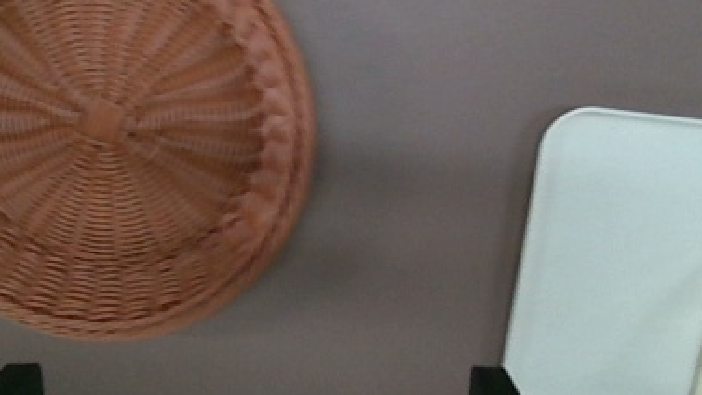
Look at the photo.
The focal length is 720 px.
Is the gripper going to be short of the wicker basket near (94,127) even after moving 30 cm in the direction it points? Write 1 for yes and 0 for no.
1

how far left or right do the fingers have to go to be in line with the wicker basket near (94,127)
Looks like 14.3 cm to the left.

